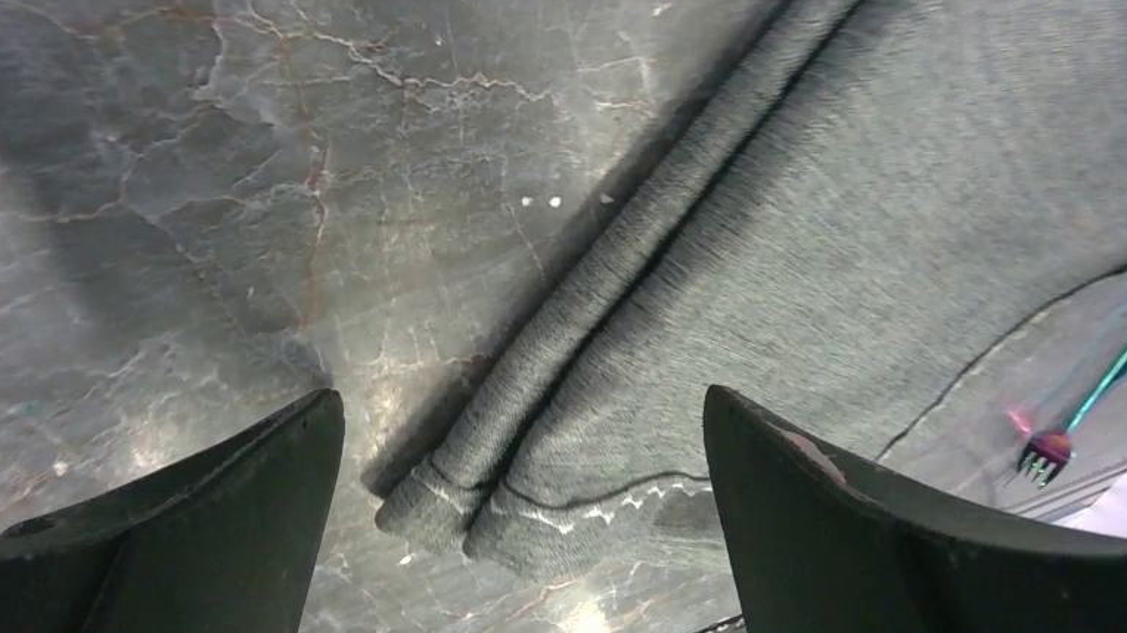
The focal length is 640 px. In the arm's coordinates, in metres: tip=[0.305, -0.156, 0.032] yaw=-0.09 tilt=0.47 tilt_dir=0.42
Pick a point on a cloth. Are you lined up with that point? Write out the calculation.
Cloth: at (893, 191)
Spot straight below the gripper: (486, 346)
Offset right in the picture: about 0.134 m
Offset up in the picture: about 0.017 m
Picture right, in the arm's axes = (cos(yaw), sin(yaw)) = (cos(-0.09), sin(-0.09)) = (0.996, -0.090)
Picture up, in the arm's axes = (-sin(yaw), cos(yaw)) = (0.090, 0.996)
Move = offset right * picture right + offset up * picture up = 0.134 * (0.996, -0.090) + 0.017 * (0.090, 0.996) = (0.135, 0.005) m
Goal = tip + move = (0.305, -0.156) + (0.135, 0.005) = (0.440, -0.151) m
Length of the move = sqrt(0.135^2 + 0.005^2) = 0.135 m
Lined up (within 0.02 m)? 0.135 >= 0.02, so no
